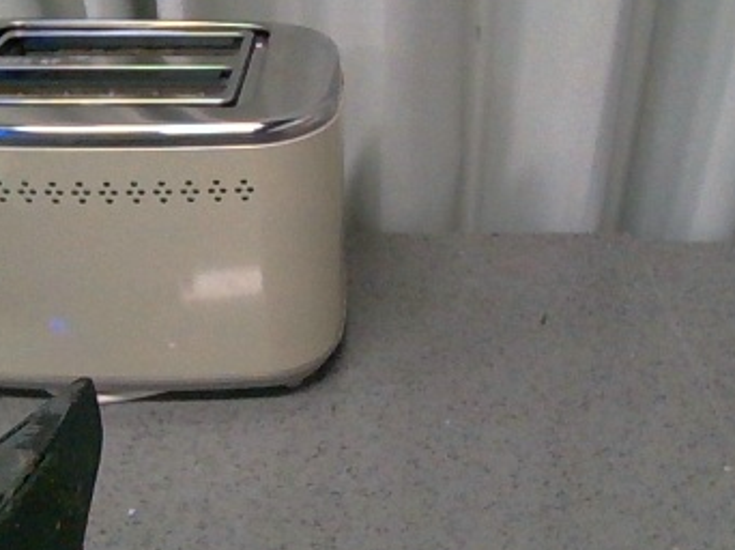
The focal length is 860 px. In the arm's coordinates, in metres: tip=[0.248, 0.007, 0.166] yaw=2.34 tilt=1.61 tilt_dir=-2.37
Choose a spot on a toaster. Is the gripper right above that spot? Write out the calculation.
Toaster: at (112, 194)
Where the gripper would land: below the picture
Error right in the picture ~ -0.135 m
Error up in the picture ~ 0.298 m
Picture right, in the arm's axes = (cos(yaw), sin(yaw)) = (cos(2.34), sin(2.34)) = (-0.696, 0.718)
Picture up, in the arm's axes = (-sin(yaw), cos(yaw)) = (-0.718, -0.696)
Move = error right * picture right + error up * picture up = -0.135 * (-0.696, 0.718) + 0.298 * (-0.718, -0.696) = (-0.120, -0.304) m
Target = tip + move = (0.248, 0.007) + (-0.120, -0.304) = (0.128, -0.297) m
Length of the move = sqrt((-0.120)**2 + (-0.304)**2) = 0.327 m
Lined up (within 0.02 m)? 0.327 >= 0.02, so no
